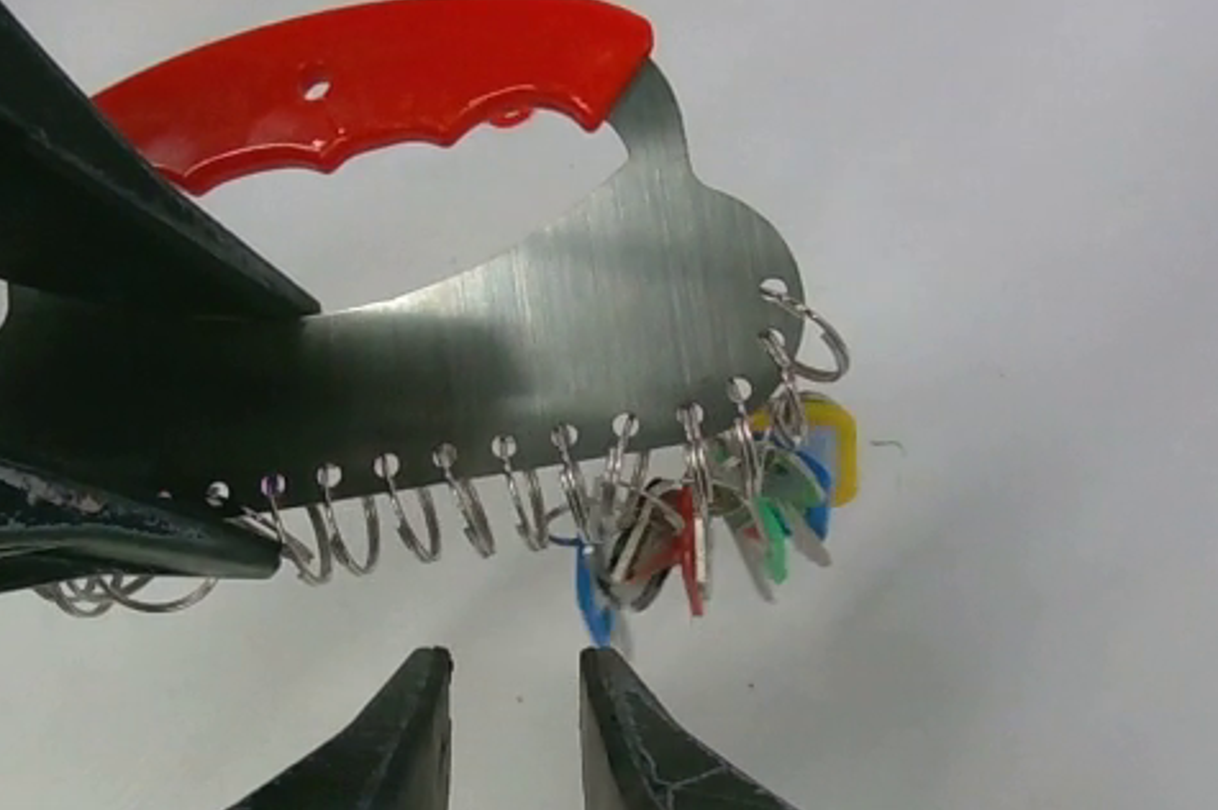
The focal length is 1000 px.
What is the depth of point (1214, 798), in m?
0.246
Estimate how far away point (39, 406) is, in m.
0.163
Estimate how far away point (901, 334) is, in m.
0.315
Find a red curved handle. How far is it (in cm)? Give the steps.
Position in the image: (337, 85)
Endpoints: (363, 7), (386, 144)
Size in the image = sqrt((386 - 363)**2 + (144 - 7)**2) = 139 px
True size ~ 2.5 cm
Depth = focal length * true size / size in the image = 1000 * 2.5 / 139 = 18.0 cm
